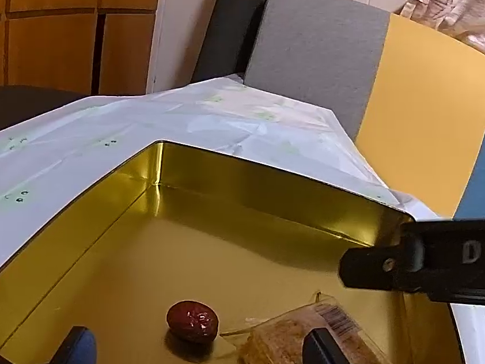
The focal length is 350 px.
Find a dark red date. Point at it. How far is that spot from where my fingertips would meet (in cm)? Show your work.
Where the fingertips would meet: pixel (197, 326), depth ≈ 13.1 cm
Dark red date: pixel (193, 321), depth ≈ 20.9 cm
Forward = object depth − fingertip depth = 20.9 − 13.1 = 7.8 cm
Right of the fingertips ≈ -0.2 cm
Down from the fingertips ≈ 1.8 cm
Straight-line distance = √(forward² + right² + down²) = √(7.8² + (-0.2)² + 1.8²) = 8.0 cm
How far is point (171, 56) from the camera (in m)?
1.349
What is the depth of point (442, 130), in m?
0.798
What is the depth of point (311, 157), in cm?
52.4
